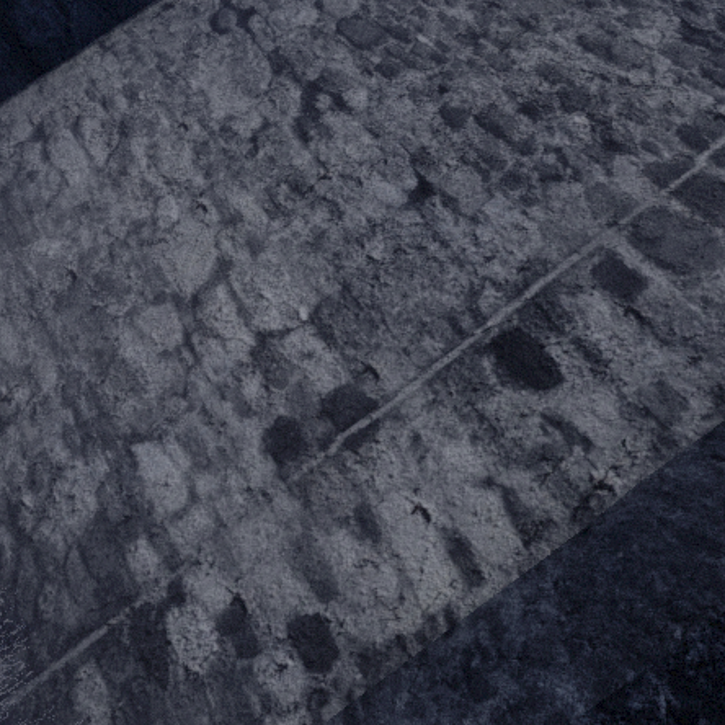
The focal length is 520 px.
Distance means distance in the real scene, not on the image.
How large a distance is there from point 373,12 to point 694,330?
7.58 ft

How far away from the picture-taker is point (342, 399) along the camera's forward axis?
2.05 meters

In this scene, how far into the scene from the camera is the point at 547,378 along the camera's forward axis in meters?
1.93

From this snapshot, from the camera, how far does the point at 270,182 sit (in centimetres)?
255

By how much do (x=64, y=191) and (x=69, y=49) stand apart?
1.09 meters

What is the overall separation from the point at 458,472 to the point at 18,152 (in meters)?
3.02

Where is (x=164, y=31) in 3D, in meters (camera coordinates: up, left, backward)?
(1.95, 1.17, -3.17)

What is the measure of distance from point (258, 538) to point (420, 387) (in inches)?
32.5

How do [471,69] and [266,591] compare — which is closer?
[266,591]

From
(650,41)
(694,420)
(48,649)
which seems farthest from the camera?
(650,41)

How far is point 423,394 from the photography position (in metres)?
1.99

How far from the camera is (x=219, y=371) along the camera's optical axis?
2.21m

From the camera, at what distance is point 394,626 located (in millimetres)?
1703

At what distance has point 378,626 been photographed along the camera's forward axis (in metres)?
1.71

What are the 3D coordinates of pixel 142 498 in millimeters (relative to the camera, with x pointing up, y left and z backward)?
(-545, 873, -2051)

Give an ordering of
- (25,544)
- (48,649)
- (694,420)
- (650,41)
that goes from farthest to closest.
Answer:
(650,41) > (25,544) > (48,649) > (694,420)

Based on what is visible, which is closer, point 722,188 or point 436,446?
point 436,446

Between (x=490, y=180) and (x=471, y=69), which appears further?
(x=471, y=69)

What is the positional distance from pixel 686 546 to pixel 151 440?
6.27ft

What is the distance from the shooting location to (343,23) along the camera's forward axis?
288cm

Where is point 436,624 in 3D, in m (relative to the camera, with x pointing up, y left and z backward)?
(-0.86, -0.24, -1.68)

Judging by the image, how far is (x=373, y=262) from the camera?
2.27 metres

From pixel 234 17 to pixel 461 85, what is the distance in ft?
4.86
